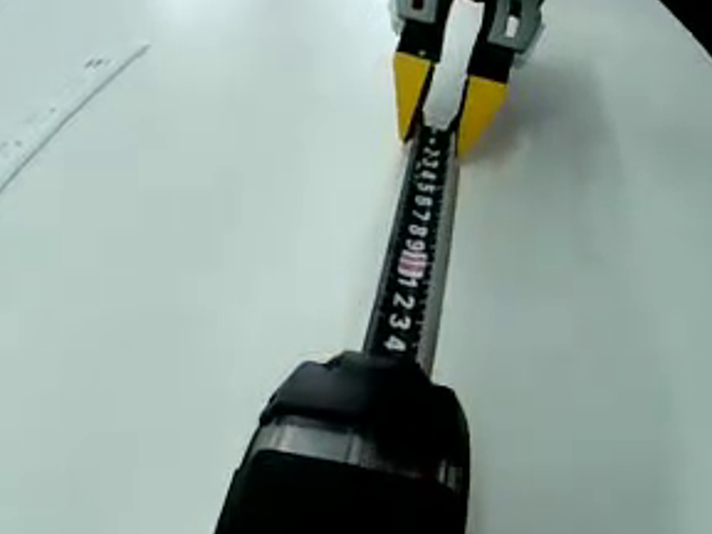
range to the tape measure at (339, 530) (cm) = 7.5
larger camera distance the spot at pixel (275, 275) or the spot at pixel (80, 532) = spot at pixel (275, 275)
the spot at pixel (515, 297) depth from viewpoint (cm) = 22.0
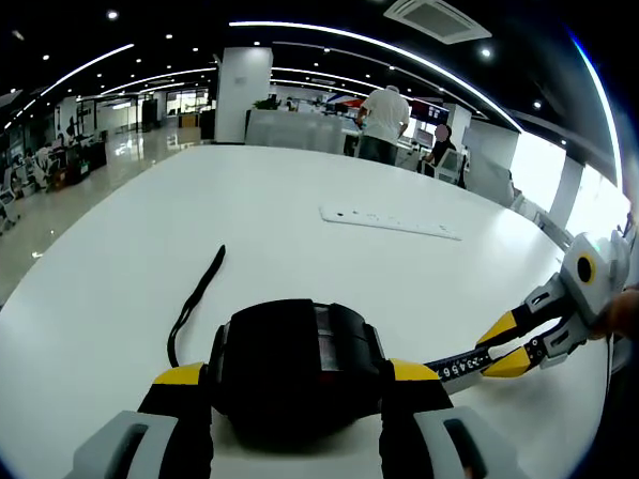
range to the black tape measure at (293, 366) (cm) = 6.7
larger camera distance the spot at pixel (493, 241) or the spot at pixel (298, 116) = spot at pixel (298, 116)
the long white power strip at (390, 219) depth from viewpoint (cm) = 40.0
